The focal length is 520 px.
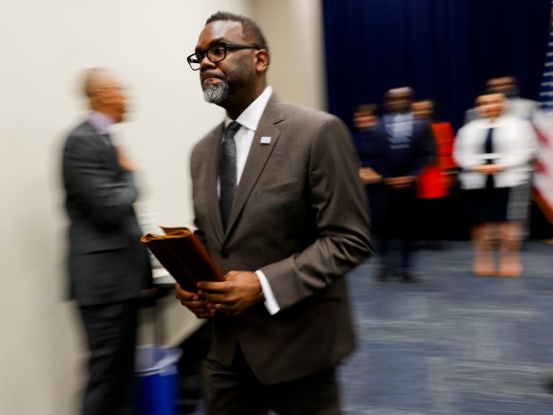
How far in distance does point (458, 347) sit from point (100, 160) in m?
2.43

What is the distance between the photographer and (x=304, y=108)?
1.37 m

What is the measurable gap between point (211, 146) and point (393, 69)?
560 cm

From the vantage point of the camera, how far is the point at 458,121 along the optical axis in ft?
21.1

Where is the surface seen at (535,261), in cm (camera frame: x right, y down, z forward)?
(262, 55, 526)

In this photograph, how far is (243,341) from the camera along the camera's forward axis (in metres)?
1.38

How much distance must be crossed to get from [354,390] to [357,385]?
0.06m

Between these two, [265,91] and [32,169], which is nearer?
[265,91]

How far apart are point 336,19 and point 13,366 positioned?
19.5 ft

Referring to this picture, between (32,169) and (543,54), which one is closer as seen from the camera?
(32,169)

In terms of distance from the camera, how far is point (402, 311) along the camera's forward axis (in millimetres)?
4002

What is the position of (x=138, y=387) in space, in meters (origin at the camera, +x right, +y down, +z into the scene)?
(-0.63, 0.81, 2.36)

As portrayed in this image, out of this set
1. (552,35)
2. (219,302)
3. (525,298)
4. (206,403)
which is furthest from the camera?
(552,35)

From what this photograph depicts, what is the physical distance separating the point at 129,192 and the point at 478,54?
543cm

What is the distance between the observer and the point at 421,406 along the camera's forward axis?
100 inches

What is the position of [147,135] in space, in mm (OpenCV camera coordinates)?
(-784, -439, 3177)

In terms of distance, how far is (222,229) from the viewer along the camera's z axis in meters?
1.37

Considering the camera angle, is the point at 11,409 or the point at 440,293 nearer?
the point at 11,409

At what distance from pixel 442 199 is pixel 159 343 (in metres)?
4.52

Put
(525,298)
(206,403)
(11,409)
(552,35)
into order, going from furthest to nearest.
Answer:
(552,35) → (525,298) → (11,409) → (206,403)

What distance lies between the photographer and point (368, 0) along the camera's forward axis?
6606 millimetres

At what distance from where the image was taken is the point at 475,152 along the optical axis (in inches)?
175

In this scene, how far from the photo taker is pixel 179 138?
12.0 feet
